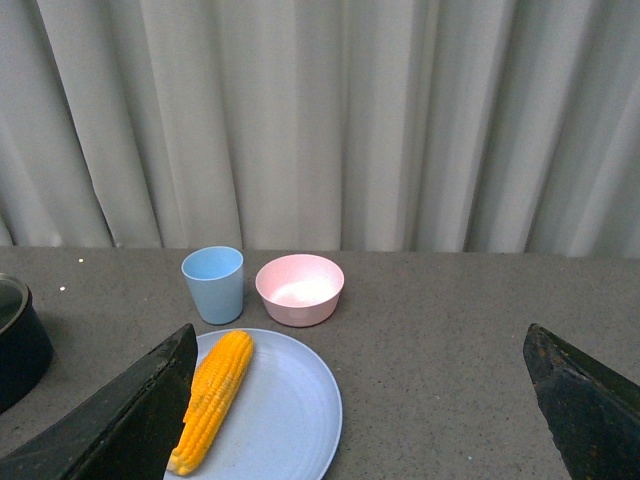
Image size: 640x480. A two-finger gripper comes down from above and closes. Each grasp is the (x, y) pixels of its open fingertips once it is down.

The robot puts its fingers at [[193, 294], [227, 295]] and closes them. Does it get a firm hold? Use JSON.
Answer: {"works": false, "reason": "too_narrow"}

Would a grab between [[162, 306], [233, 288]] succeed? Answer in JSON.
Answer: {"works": false, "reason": "finger_hits_object"}

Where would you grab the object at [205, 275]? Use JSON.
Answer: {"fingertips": [[180, 287], [250, 274]]}

